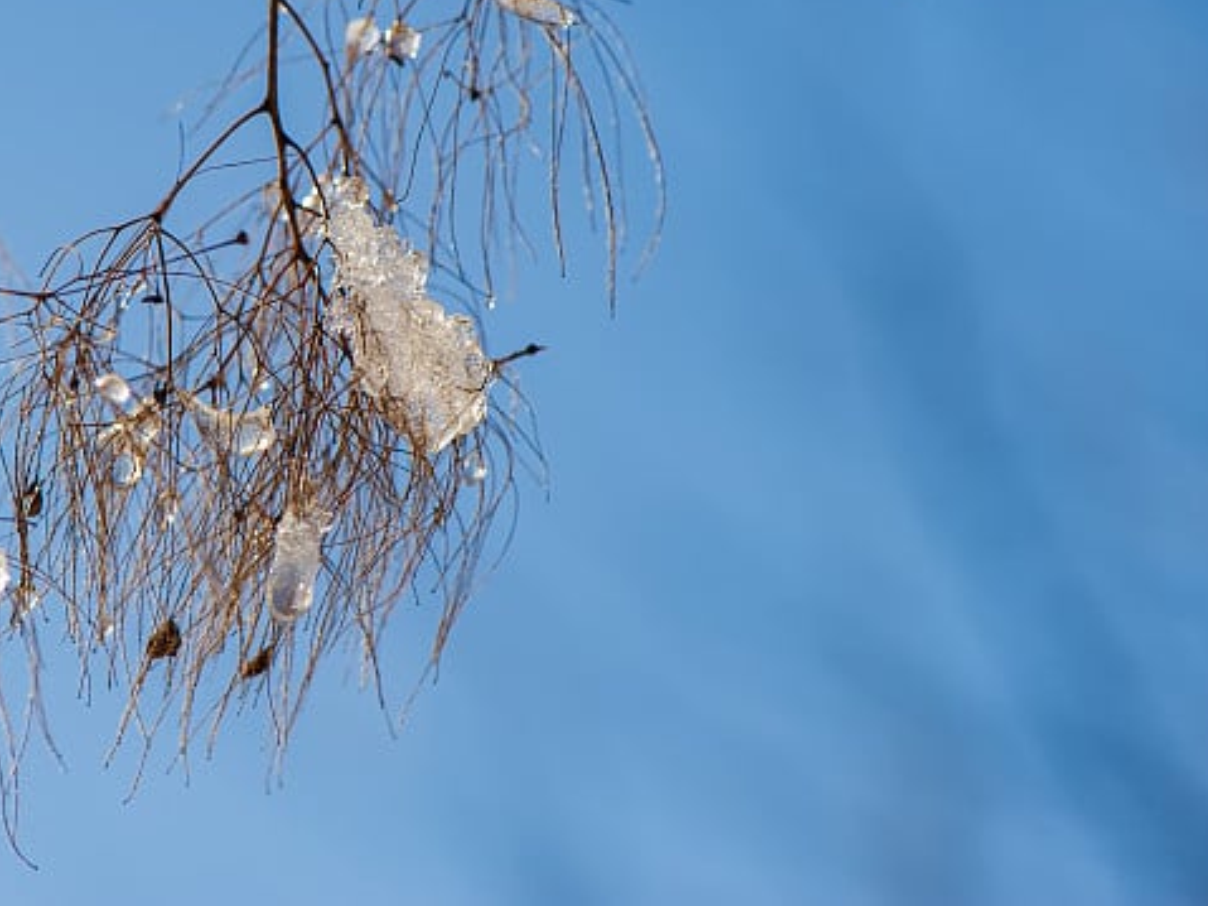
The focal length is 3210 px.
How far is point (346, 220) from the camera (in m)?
0.380
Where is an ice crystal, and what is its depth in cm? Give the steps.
Location: (402, 329)
Edge pixels: (331, 185), (455, 440)
Size in pixels = √((455 − 331)² + (440 − 185)²) = 284 px
Physical size ≈ 3.3 cm
Distance = focal length × physical size ÷ size in pixels = 3210 × 3.3 ÷ 284 = 37.3 cm
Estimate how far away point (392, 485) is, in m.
0.385
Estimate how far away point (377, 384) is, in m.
0.378
